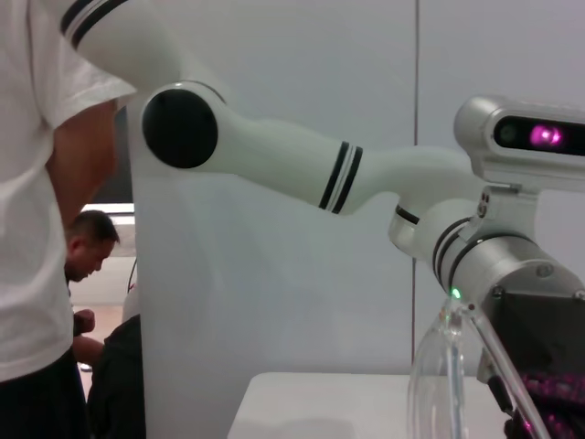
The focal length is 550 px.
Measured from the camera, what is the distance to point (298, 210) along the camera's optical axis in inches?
28.43

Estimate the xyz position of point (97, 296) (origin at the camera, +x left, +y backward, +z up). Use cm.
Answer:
(88.4, -245.1, -33.4)

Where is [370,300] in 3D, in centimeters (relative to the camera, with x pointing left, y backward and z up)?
(-9.6, -74.0, -10.6)

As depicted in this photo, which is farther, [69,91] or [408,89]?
[408,89]

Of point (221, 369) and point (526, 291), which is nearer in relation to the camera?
point (526, 291)

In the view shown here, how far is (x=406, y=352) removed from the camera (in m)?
0.75

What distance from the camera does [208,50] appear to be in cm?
69.5

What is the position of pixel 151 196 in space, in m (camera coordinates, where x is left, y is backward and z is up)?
(0.192, -0.723, 0.032)

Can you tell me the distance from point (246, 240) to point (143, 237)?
136 millimetres

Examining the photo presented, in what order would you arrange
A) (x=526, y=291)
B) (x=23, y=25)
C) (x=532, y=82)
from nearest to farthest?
1. (x=526, y=291)
2. (x=23, y=25)
3. (x=532, y=82)

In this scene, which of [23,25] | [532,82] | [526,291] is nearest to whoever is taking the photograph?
[526,291]

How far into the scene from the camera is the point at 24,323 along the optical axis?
61.2 centimetres

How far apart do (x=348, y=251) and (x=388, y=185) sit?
0.938 feet

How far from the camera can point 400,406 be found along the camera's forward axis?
649 millimetres

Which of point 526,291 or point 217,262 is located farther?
point 217,262

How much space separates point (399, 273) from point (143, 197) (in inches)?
13.82

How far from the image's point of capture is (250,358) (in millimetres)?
753

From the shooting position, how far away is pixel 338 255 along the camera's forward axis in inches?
28.76

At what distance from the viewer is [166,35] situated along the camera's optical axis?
439mm

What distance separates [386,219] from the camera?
0.72 meters

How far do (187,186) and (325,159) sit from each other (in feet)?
1.10

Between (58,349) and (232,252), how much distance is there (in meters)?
0.23

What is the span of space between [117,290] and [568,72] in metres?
2.19
